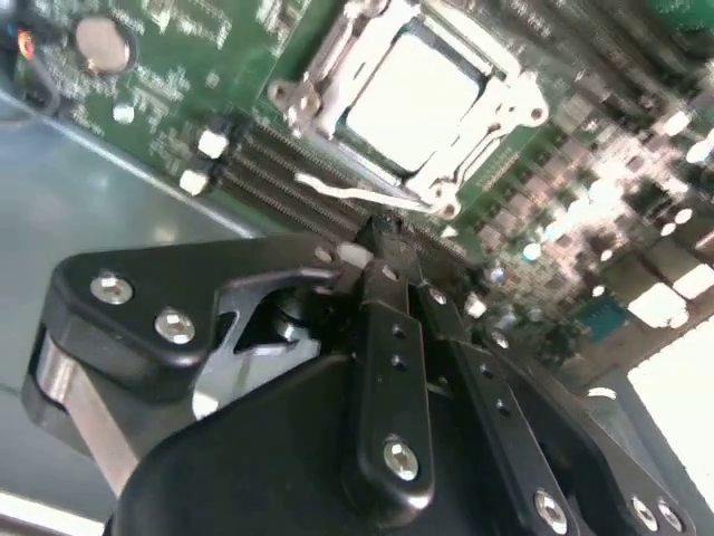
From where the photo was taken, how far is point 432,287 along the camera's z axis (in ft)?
0.416

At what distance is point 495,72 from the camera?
17.7cm

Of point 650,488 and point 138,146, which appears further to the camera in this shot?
point 138,146

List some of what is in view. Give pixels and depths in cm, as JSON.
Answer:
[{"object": "cpu cover", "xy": [504, 103], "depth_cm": 17.9}]

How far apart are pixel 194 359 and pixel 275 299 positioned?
3.9cm

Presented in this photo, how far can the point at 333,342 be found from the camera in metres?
0.111

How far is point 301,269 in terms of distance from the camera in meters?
0.101

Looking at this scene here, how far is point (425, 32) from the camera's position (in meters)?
0.167

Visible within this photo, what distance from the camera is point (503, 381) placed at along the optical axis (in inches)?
3.62

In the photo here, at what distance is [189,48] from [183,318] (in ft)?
0.483

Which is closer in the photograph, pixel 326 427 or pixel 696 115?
pixel 326 427

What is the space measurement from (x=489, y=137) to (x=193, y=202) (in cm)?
13.7

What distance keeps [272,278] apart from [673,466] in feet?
0.629

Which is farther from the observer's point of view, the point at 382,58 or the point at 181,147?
the point at 181,147

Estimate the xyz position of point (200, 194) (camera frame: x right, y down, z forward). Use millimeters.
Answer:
(-73, -34, 210)

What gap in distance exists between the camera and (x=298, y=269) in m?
0.100

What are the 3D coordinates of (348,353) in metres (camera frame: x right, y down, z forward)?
(-0.001, 0.018, 0.092)

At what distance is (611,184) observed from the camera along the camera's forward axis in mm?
203
